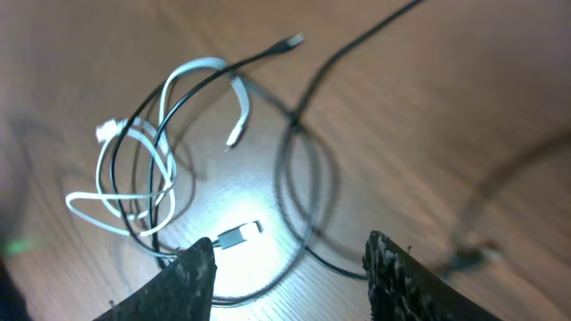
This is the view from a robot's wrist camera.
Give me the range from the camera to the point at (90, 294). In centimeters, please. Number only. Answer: 32.4
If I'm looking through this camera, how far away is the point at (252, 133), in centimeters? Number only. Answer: 27.1
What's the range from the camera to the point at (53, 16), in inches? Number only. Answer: 13.6
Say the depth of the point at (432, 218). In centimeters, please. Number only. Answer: 22.7
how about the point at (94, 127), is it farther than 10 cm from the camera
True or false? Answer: true
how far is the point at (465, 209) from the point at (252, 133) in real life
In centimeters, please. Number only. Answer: 18.8
